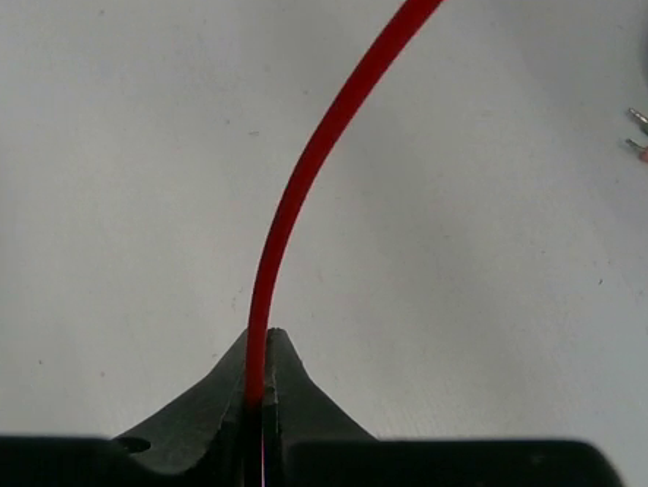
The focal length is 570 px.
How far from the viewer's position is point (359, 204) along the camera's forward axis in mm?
363

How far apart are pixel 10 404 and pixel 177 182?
166mm

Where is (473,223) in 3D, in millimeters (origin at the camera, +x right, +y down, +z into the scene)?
(92, -12, 362)

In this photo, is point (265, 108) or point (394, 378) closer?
point (394, 378)

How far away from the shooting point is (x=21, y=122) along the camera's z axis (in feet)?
1.216

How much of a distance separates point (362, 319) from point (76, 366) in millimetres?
171

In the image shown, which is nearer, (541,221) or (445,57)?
(541,221)

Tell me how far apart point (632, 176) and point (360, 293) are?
191mm

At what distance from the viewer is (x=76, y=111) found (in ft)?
1.228

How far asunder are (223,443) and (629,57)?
423 mm

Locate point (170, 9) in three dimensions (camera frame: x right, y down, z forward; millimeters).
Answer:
(-107, -162, 401)

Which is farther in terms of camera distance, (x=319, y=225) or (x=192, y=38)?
(x=192, y=38)

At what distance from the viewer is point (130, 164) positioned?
36.4 centimetres

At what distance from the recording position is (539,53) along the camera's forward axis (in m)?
0.401

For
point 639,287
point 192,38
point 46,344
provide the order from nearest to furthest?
point 46,344, point 639,287, point 192,38

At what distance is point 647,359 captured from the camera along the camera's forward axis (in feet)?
1.119

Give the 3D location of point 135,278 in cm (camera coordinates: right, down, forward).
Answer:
(-11.5, 2.1, 34.2)

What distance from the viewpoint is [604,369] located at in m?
0.338

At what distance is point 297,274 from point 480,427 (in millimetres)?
137

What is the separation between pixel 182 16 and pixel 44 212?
16.5 centimetres

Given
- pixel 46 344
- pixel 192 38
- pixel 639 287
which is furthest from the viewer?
pixel 192 38

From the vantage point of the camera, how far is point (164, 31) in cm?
39.6

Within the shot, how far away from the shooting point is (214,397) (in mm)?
94
